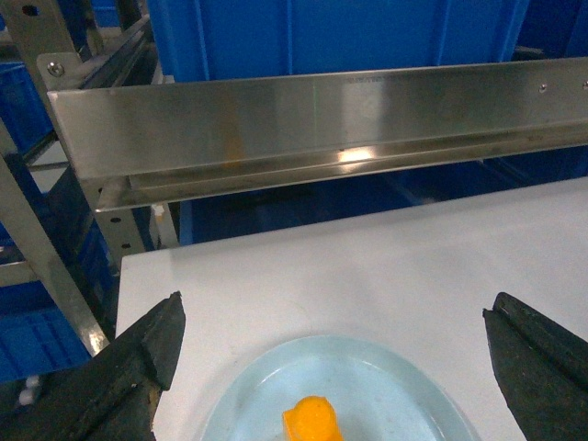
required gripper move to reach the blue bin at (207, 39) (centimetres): left: 7.9 / up: 5.2 / forward: 23.9
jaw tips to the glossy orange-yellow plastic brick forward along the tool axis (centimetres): 5.2
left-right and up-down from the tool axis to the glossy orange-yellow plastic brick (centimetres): left: 0.3 / down: 13.7
